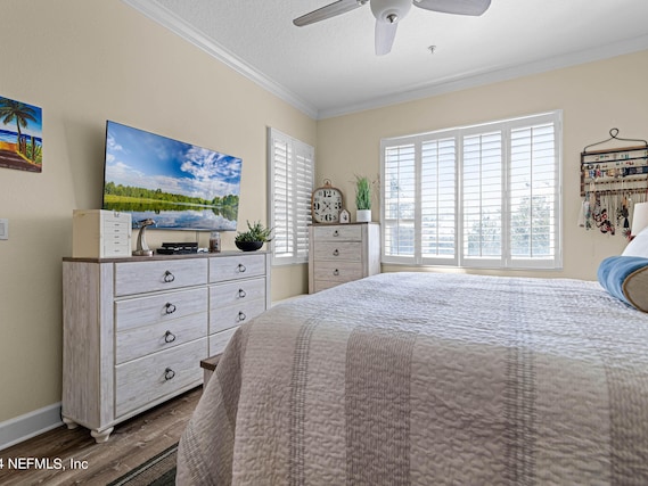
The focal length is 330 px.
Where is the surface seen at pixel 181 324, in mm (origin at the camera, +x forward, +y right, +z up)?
(2145, -924, -533)

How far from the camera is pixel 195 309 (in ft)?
7.36

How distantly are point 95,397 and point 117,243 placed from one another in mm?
823

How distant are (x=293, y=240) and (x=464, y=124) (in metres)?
2.33

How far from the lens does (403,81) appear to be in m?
3.64

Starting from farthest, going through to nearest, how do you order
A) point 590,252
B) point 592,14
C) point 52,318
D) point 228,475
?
point 590,252, point 592,14, point 52,318, point 228,475

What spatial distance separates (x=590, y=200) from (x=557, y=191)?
268mm

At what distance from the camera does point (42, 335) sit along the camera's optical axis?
6.17ft

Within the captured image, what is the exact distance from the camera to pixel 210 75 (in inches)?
117

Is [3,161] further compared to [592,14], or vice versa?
[592,14]

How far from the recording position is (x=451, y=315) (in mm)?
1062

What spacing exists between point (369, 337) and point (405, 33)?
2834 millimetres

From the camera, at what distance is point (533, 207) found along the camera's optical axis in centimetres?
321

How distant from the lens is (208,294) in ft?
7.72

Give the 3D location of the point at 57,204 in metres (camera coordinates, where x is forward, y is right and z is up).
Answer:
(1.95, -1.57, 0.23)

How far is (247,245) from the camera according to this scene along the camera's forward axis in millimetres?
2866

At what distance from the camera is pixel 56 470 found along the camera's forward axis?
5.03 ft

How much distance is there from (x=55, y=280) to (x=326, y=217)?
290 cm

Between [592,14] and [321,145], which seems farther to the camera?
[321,145]

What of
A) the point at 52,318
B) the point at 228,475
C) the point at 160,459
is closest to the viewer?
the point at 228,475

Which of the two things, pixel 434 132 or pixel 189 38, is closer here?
pixel 189 38

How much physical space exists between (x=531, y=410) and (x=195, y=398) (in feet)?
6.96

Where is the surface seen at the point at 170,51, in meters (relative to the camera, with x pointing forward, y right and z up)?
(2.61, -1.22, 1.51)
